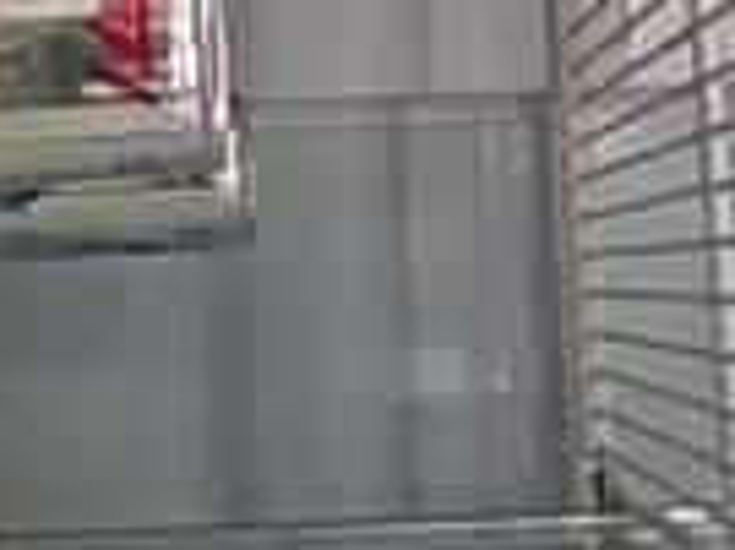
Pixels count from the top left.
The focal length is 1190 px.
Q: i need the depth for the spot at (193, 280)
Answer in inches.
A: 21.5 in
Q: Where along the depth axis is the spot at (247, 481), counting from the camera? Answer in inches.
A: 21.7 in
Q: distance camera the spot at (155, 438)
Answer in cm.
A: 54.8 cm
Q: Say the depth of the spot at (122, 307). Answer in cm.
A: 54.5 cm
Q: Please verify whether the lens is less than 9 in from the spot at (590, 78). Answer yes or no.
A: no
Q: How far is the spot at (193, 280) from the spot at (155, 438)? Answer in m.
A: 0.074 m
